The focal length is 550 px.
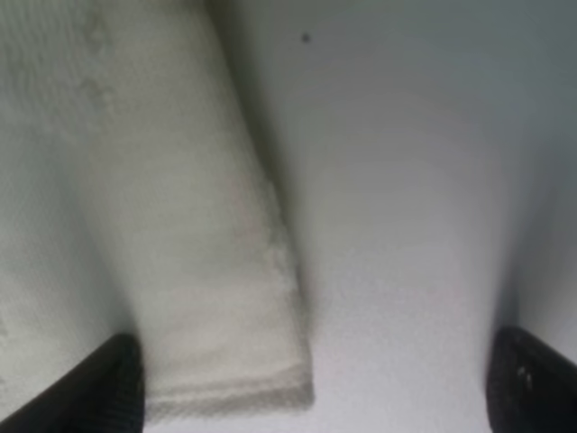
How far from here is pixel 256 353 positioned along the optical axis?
0.382ft

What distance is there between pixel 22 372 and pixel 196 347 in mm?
40

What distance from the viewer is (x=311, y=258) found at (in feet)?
0.364

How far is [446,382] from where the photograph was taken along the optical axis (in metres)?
0.115

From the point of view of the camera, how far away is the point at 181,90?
102 mm

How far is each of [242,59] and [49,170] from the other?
0.044 meters

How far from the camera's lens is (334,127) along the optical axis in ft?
0.340

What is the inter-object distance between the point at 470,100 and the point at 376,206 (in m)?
0.026

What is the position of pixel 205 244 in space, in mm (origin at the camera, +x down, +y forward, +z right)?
(6, 111, -17)

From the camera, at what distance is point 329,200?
10.8 cm

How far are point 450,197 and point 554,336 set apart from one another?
0.117 ft

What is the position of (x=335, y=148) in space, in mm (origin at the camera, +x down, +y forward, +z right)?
(-12, 105, 9)

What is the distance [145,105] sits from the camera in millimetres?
103

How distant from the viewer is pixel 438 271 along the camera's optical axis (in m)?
0.109

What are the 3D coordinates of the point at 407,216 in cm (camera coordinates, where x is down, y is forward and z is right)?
(0.0, 10.7, 2.3)

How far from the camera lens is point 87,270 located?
0.115 m

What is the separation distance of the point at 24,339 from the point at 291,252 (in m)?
0.062

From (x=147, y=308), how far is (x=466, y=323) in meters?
0.066
